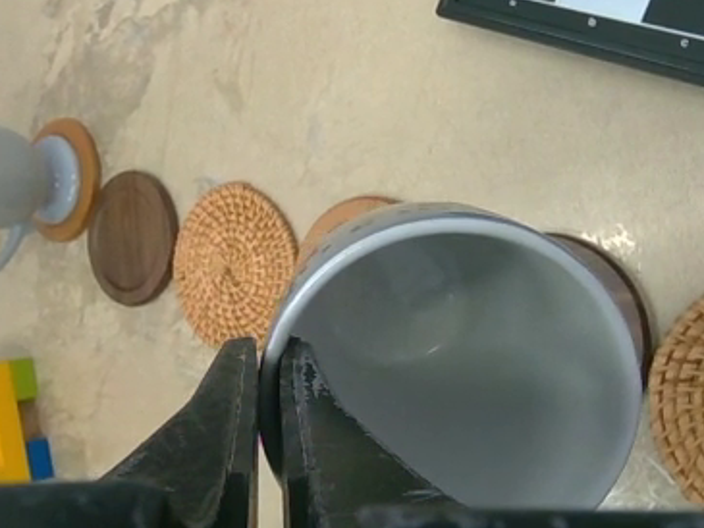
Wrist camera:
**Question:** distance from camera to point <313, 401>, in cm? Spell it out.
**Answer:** eleven centimetres

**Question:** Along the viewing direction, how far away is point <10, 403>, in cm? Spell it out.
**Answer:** fifty-five centimetres

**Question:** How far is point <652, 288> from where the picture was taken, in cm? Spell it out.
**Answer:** thirty-one centimetres

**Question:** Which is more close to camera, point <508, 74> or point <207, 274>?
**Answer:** point <508, 74>

